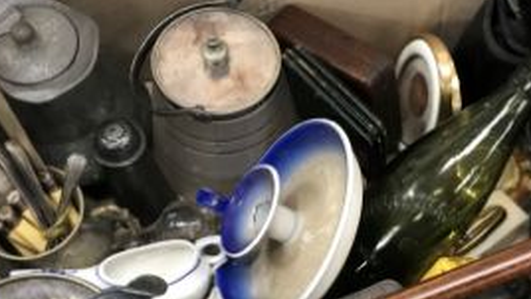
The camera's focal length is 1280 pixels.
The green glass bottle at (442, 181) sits 43 in from the camera.
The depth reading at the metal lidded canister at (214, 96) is 43 in.
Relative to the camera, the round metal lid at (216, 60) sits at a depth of 42 in.
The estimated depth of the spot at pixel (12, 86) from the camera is 43 in.
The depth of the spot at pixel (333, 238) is 39 in.
